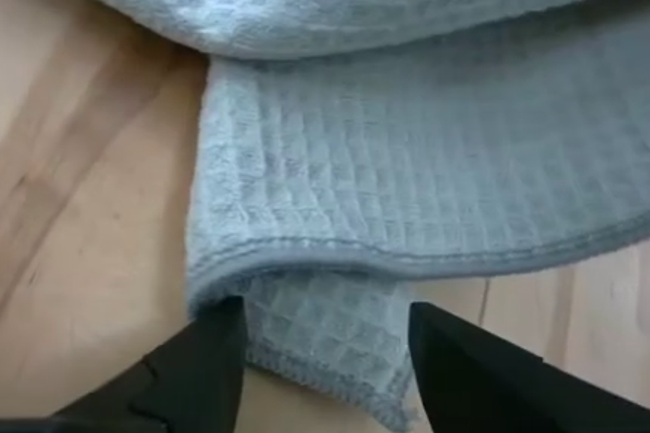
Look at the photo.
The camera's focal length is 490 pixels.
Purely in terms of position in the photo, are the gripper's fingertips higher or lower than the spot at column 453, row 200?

Lower.

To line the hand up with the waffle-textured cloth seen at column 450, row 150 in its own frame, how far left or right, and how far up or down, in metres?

0.029 m to the right, 0.036 m up.

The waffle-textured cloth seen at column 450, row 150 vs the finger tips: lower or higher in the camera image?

Higher.

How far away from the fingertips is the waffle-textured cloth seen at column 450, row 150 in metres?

0.049 m.

